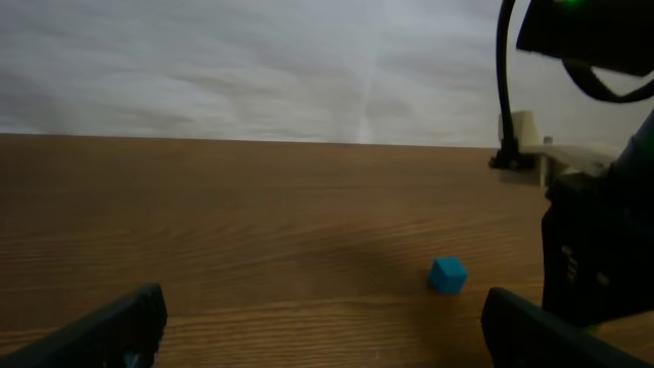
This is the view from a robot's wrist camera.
A gripper closing on the blue cube needs an opening of about four centimetres.
